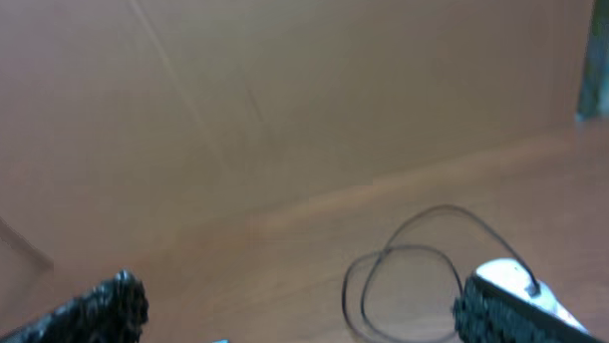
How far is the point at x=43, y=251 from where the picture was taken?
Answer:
98.2 centimetres
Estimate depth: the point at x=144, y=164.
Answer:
80.5 centimetres
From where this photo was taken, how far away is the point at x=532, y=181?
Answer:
63.8 centimetres
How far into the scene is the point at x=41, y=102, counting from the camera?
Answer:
71.9 centimetres
